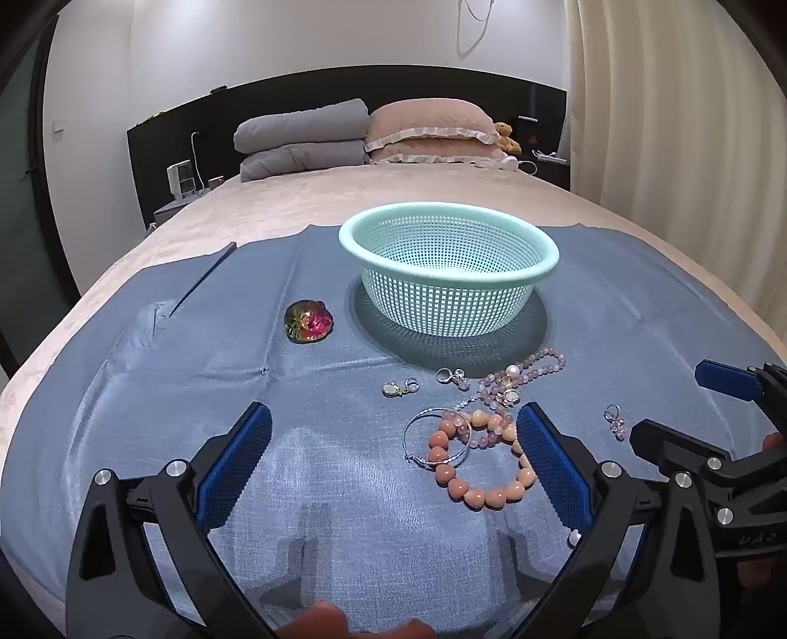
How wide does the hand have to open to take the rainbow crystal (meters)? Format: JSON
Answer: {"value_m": 0.047}
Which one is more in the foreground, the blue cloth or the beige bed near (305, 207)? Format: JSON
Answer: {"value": "blue cloth"}
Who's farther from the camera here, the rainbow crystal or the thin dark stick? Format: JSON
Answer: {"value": "thin dark stick"}
